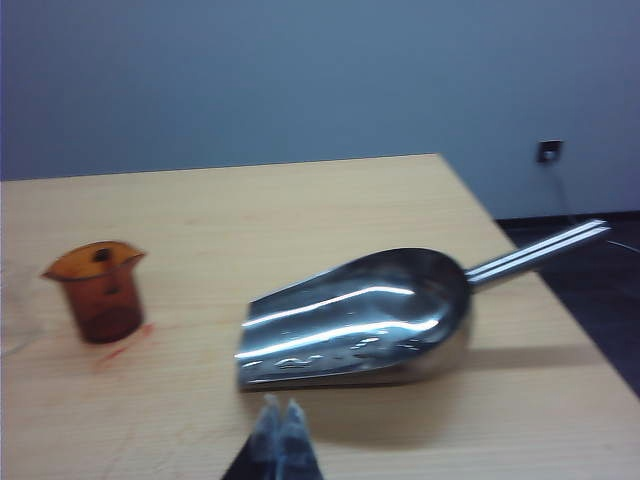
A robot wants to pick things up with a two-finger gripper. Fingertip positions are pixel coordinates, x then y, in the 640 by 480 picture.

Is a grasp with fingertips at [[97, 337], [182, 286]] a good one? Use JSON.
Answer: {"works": false, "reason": "misses"}

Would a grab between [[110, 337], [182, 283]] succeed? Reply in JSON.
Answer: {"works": false, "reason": "misses"}

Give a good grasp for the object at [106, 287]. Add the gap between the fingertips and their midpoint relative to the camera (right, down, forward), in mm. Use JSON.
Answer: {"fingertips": [[61, 319], [141, 269]], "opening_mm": 73, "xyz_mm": [-175, 43, 360]}

